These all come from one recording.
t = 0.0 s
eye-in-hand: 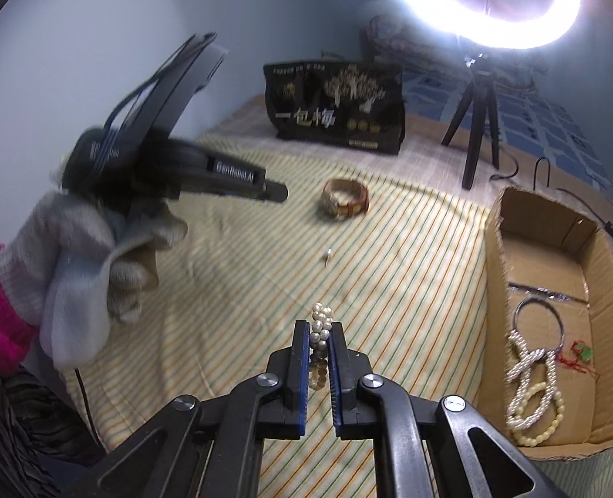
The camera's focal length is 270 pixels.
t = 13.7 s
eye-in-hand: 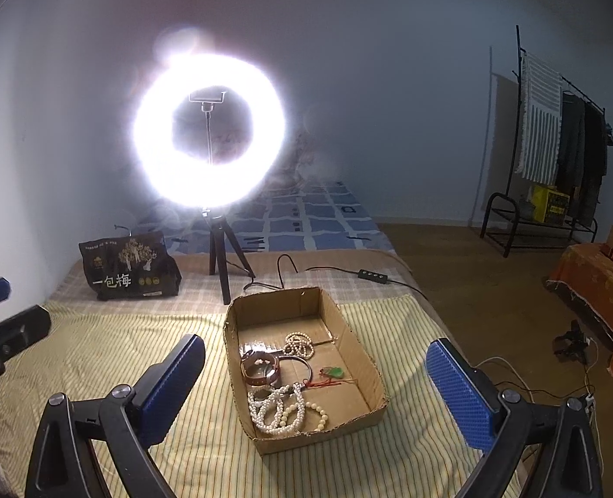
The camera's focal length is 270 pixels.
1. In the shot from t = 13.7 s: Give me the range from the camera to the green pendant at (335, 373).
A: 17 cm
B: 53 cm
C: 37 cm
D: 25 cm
C
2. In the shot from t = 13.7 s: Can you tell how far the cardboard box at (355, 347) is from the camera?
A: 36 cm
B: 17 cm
A
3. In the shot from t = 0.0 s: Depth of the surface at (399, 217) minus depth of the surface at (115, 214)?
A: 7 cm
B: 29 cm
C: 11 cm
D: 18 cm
D
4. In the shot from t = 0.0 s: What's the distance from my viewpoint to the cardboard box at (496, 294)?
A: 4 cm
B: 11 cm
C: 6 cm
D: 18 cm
D
